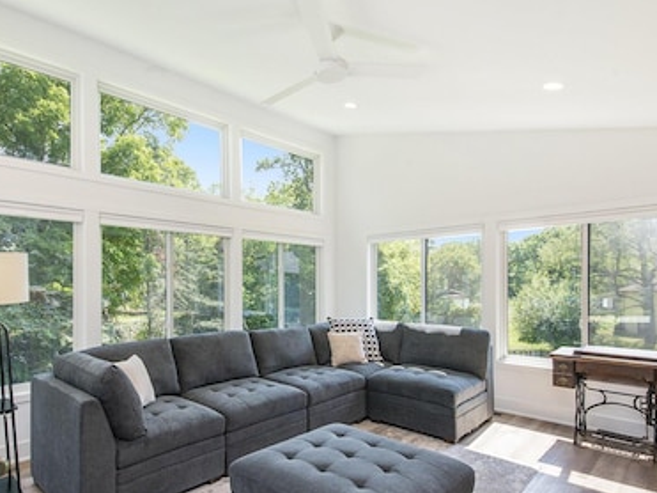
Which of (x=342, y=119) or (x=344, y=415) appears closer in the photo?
(x=344, y=415)

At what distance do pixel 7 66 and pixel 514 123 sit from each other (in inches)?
173

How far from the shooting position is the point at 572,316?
4458 mm

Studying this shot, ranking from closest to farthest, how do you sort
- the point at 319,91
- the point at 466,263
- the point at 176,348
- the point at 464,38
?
the point at 464,38 < the point at 176,348 < the point at 319,91 < the point at 466,263

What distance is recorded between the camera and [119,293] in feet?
12.1

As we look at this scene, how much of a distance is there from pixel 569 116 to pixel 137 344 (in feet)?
13.2

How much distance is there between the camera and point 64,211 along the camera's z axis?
332 cm

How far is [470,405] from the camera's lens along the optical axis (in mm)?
3918

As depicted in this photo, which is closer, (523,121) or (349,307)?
(523,121)

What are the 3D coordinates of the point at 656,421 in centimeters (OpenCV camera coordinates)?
(253, 140, 364)

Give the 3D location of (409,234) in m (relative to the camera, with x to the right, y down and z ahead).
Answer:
(0.93, -0.10, 5.46)

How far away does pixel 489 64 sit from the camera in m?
3.12

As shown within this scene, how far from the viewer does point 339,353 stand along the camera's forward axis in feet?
15.1

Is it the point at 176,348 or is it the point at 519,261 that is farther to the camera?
the point at 519,261

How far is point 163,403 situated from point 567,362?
10.9 feet

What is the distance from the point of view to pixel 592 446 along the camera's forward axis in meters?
3.71

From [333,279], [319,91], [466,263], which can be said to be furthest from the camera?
[333,279]

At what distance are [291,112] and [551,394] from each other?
13.0 ft

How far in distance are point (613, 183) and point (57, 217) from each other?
476 cm

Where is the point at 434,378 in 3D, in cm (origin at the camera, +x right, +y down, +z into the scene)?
(92, 120, 394)

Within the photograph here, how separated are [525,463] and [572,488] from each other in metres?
0.39

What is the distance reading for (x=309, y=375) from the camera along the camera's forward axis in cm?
400

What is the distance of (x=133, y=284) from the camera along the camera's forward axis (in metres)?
3.82
